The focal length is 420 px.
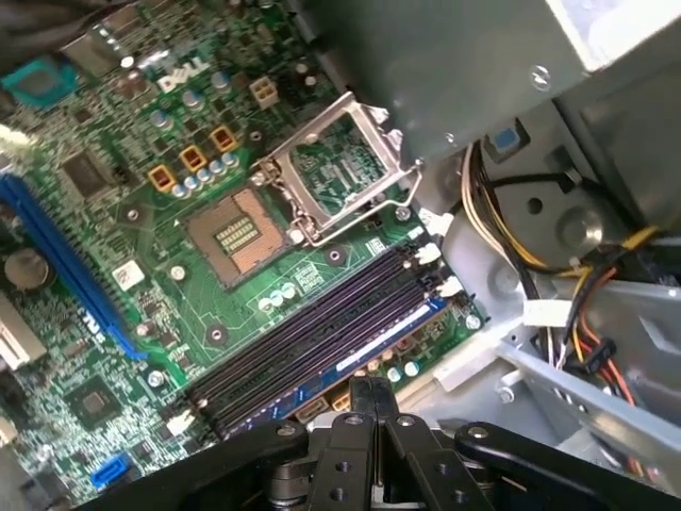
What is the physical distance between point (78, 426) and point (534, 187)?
0.930 feet

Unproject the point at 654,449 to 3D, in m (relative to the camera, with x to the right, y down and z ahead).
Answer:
(0.112, 0.067, 0.148)

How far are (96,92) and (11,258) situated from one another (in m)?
0.093

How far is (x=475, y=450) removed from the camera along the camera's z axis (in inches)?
3.92

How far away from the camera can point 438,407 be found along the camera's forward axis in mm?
250

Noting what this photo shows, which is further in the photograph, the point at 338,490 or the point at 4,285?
the point at 4,285

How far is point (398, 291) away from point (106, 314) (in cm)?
14.8

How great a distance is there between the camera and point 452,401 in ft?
0.821

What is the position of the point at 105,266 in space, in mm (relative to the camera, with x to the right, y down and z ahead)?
(-121, 3, 215)

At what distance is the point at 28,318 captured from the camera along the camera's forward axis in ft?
0.696

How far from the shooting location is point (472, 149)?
21.7 centimetres

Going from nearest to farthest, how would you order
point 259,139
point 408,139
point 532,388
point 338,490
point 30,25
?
point 338,490 → point 30,25 → point 408,139 → point 259,139 → point 532,388

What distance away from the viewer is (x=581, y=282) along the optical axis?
0.204 m

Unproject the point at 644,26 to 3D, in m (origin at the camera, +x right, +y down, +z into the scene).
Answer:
(0.063, -0.049, 0.087)

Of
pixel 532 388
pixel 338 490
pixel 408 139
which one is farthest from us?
pixel 532 388

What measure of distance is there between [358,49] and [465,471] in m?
0.176

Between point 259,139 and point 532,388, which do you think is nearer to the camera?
point 259,139

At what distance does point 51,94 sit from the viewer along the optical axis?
8.08 inches

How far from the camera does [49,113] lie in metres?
0.209

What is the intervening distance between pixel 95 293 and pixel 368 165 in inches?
6.07

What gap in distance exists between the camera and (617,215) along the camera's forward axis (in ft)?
0.815

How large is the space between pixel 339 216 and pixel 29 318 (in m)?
0.167

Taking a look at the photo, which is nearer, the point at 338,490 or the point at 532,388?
the point at 338,490
